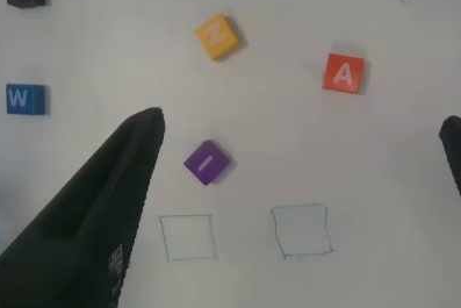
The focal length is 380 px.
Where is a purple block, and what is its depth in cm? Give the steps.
Location: (207, 162)
Opposite edges: (194, 175), (219, 150)
Span in the image = √((219 - 194)² + (175 - 150)²) = 35 px
Physical span ≈ 3.2 cm
Depth = focal length · physical span / span in the image = 380 · 3.2 / 35 = 34.7 cm
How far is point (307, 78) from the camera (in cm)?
33.6
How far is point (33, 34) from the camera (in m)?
0.37
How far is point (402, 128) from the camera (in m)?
0.33
